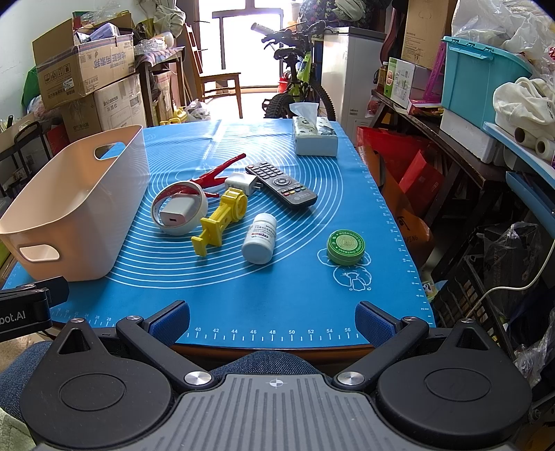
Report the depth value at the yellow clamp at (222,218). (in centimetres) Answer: I'd say 33.6 centimetres.
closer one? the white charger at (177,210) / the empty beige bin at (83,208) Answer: The empty beige bin is closest.
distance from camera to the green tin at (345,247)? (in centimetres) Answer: 31.8 centimetres, roughly.
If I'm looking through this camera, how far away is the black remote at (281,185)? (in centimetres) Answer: The depth is 41.0 centimetres.
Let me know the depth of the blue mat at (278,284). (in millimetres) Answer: Somewhere near 300 millimetres.
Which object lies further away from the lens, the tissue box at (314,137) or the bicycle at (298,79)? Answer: I'd go with the bicycle.
